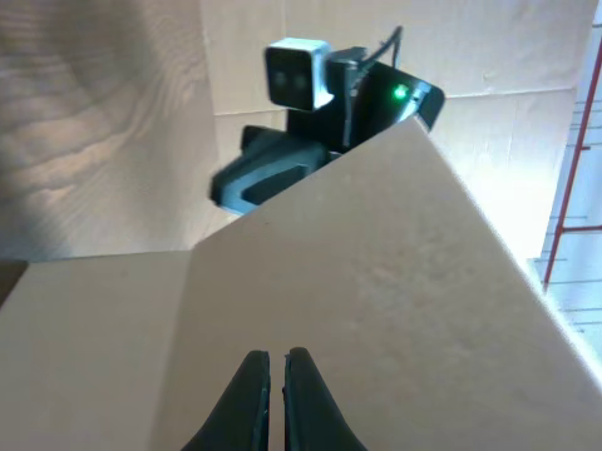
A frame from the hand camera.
### Which one is deeper in the image, the surface at [138, 409] or the surface at [577, 21]?
My answer is the surface at [577, 21].

### Work out how far the surface at [152, 64] is from the camera's viewpoint. Round it.
Roughly 49 cm from the viewpoint.

### Taking depth into account, what's the distance between the surface at [152, 64] and the surface at [576, 187]? Round it.
Close to 369 cm.

